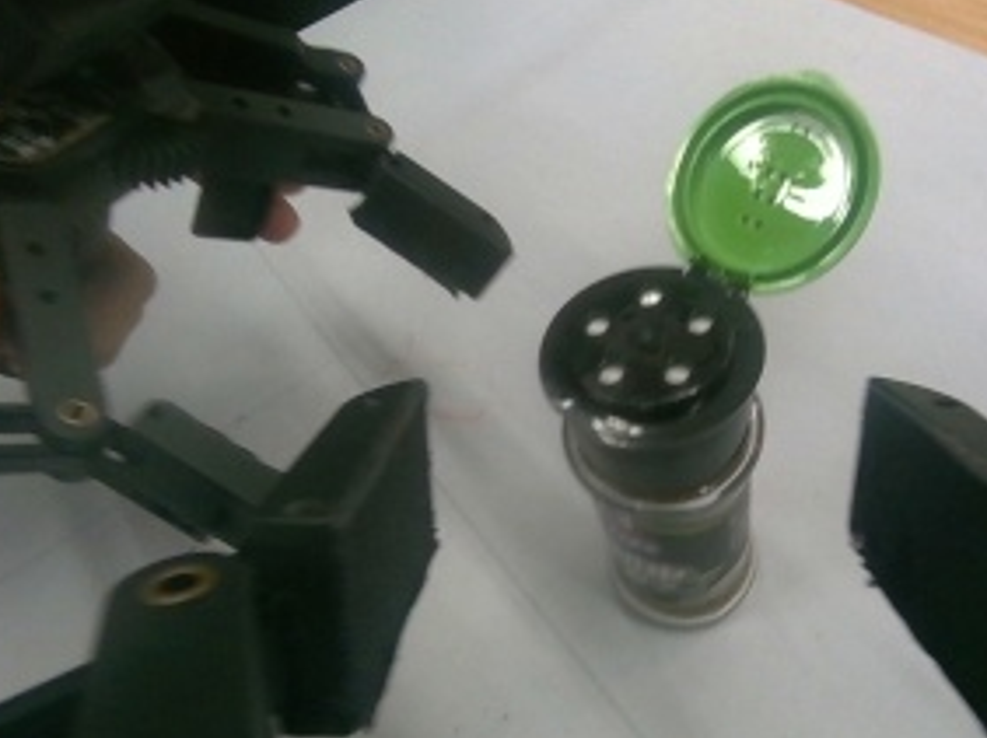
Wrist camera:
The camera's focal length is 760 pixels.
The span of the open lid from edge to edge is 38 mm.
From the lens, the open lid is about 144 mm away.
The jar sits 150 mm from the camera.
